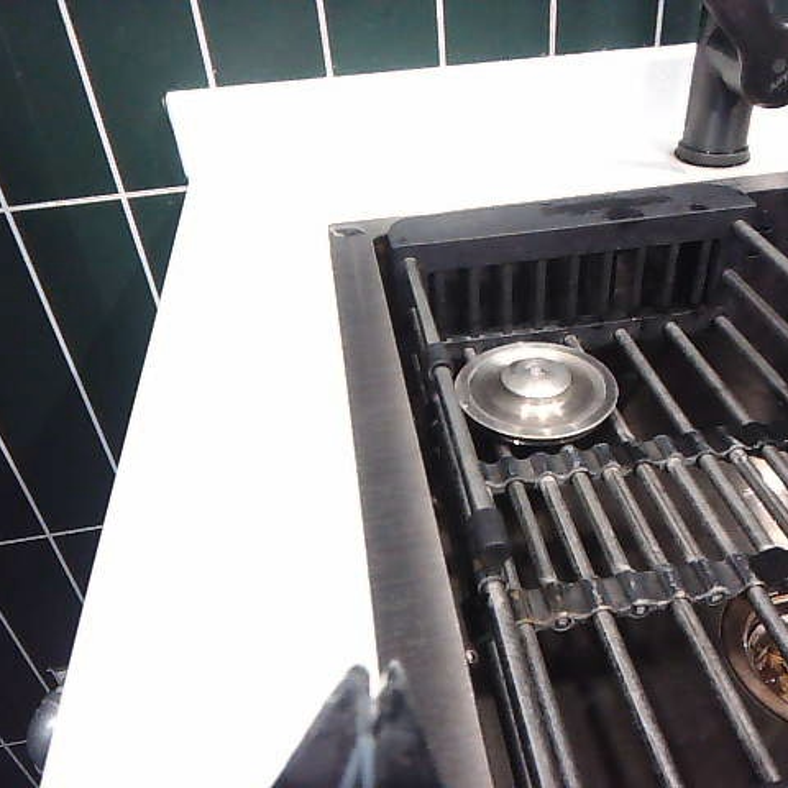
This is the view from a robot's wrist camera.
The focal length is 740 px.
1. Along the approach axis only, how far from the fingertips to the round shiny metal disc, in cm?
27.2 centimetres along the approach axis.
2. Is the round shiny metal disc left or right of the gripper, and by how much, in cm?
Estimate: 5.3 centimetres right.
